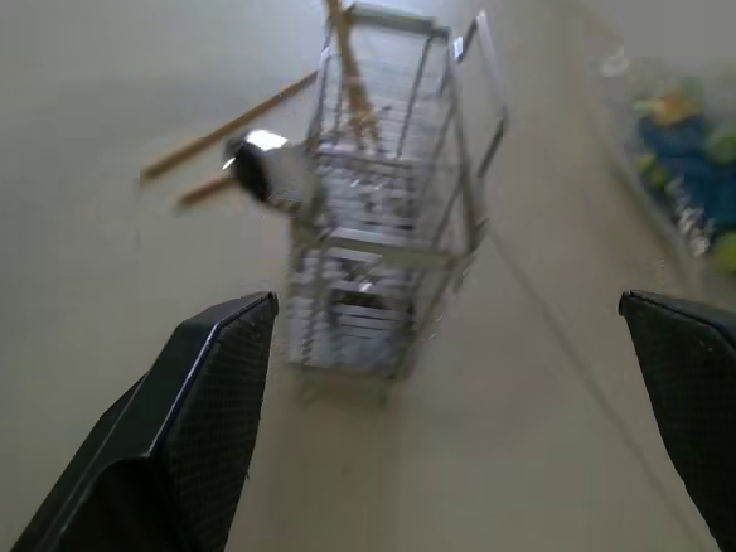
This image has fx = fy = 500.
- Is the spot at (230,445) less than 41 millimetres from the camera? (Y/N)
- N
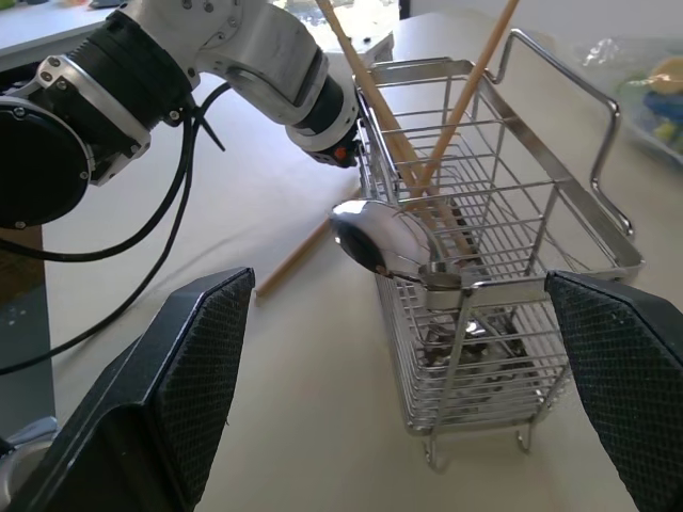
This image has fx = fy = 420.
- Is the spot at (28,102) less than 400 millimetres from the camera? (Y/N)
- Y
